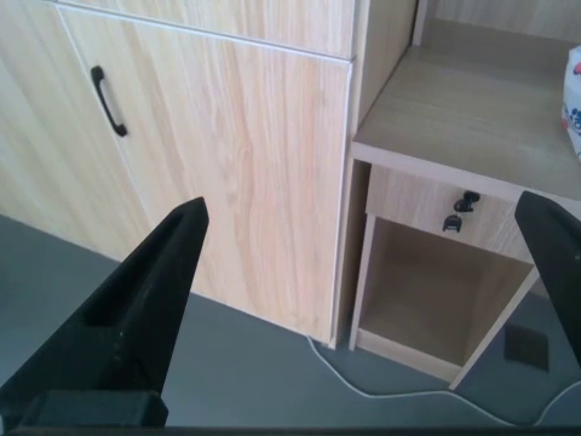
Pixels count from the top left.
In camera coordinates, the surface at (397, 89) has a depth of 63 cm.
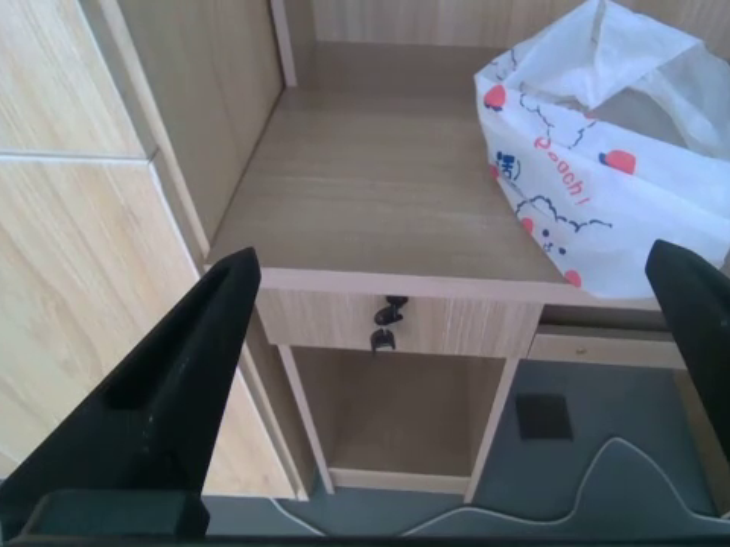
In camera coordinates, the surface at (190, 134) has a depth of 43 cm.
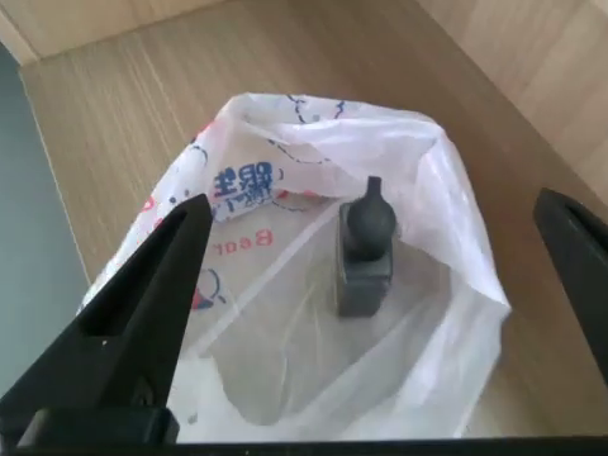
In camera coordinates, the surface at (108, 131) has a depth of 45 cm.
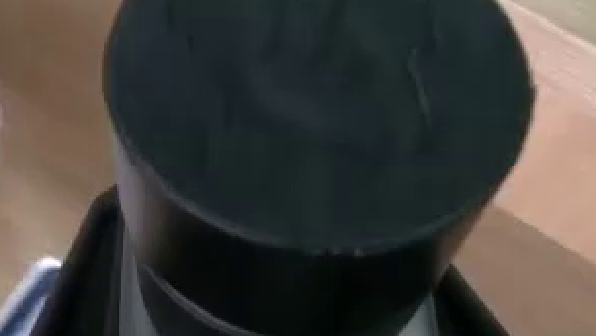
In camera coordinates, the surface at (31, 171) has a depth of 48 cm.
